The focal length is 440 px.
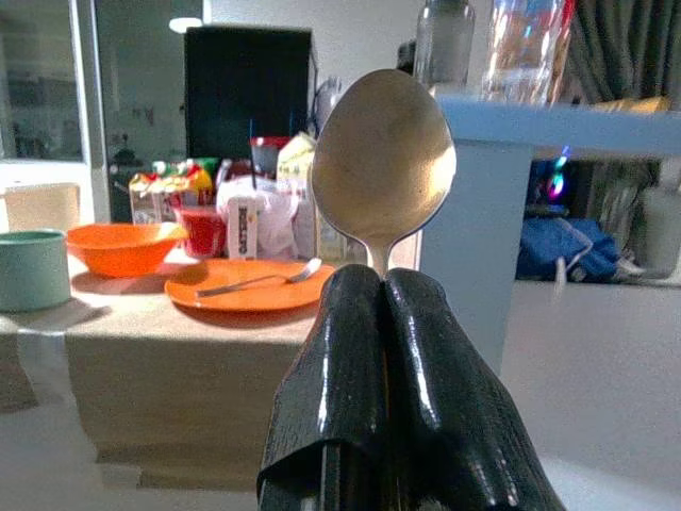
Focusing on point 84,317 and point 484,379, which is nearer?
point 484,379

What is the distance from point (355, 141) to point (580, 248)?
3.218ft

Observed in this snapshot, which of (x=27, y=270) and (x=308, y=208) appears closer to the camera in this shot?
(x=27, y=270)

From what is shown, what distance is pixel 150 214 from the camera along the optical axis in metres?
0.817

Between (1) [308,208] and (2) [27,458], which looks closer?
(2) [27,458]

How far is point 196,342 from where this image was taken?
1.378ft

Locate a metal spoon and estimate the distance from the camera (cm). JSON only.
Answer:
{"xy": [384, 163], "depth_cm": 13.3}

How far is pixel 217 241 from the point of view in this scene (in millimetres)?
742

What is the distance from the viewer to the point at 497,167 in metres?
0.385

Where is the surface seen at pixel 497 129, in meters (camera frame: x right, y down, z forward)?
(0.132, -0.109, 0.376)

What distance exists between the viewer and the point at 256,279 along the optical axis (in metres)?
0.582

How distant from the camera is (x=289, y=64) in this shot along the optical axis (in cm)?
90.1

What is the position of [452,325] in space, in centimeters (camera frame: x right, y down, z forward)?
(1.8, 1.2, 7.4)

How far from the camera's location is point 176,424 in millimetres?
446

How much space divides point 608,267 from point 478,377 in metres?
1.074

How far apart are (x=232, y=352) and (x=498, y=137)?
31.8 centimetres

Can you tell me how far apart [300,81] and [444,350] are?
3.048 ft

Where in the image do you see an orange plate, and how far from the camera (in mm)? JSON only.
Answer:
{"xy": [250, 287], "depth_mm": 570}

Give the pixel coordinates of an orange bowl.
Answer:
[126, 244]

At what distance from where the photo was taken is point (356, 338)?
7.0cm
